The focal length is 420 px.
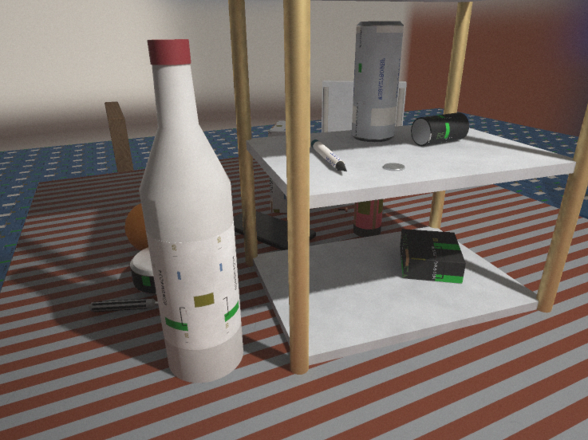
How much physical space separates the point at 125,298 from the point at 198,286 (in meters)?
0.219

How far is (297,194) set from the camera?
0.328 meters

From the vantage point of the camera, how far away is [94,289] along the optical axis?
544 millimetres

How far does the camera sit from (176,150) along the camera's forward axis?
1.051 feet

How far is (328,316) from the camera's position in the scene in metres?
0.470

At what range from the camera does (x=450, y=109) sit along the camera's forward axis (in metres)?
0.596

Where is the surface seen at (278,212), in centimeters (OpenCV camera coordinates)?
(-2.8, -1.4, 76.7)

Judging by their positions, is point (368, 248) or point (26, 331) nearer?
point (26, 331)

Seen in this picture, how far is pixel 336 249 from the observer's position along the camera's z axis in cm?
61.1

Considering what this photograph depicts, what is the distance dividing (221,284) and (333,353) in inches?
5.56

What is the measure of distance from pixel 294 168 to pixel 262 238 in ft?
1.139

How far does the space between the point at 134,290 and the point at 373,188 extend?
35.2 cm

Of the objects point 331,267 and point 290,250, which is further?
point 331,267

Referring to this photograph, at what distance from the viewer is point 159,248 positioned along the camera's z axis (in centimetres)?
34.3

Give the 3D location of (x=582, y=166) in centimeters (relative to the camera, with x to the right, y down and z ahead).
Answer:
(29.0, -5.4, 41.7)

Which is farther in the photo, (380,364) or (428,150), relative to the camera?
(428,150)

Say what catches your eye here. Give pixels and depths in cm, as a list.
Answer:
- battery (440, 128): 47.1 cm
- can (376, 80): 47.2 cm
- bottle (190, 228): 33.2 cm
- screwdriver (122, 304): 49.7 cm

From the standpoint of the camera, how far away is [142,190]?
335 millimetres
